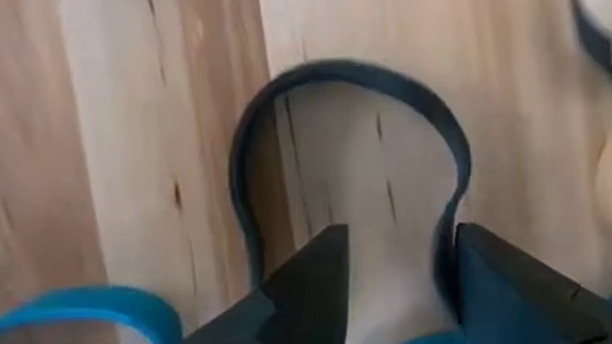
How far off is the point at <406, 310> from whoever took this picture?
Depth: 12.1cm.

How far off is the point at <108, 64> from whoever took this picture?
Depth: 11.6cm.

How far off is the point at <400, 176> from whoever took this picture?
Depth: 11.7cm.

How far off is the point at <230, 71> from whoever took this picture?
Depth: 11.6cm.

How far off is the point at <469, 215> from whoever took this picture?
Depth: 11.8cm.

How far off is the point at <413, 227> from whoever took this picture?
Depth: 11.8cm.

